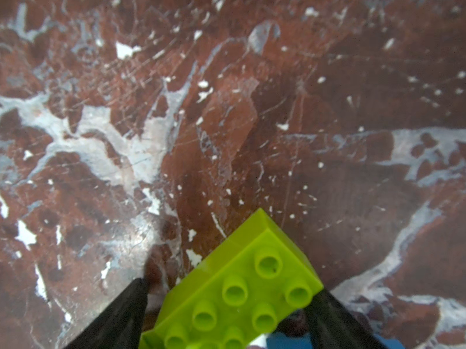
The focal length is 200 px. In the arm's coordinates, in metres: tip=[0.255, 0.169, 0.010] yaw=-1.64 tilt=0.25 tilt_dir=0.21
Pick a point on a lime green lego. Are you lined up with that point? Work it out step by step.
Lime green lego: at (255, 280)
Where the gripper would land: (219, 288)
Offset right in the image: about 0.015 m
Offset up in the image: about 0.018 m
Image right, in the arm's axes = (cos(yaw), sin(yaw)) = (cos(-1.64), sin(-1.64)) = (-0.069, -0.998)
Image up, in the arm's axes = (-sin(yaw), cos(yaw)) = (0.998, -0.069)
Move = offset right * image right + offset up * image up = 0.015 * (-0.069, -0.998) + 0.018 * (0.998, -0.069) = (0.017, -0.016) m
Goal = tip + move = (0.255, 0.169) + (0.017, -0.016) = (0.272, 0.153) m
Length of the move = sqrt(0.017^2 + (-0.016)^2) = 0.023 m
Lined up (within 0.02 m)? 0.023 >= 0.02, so no
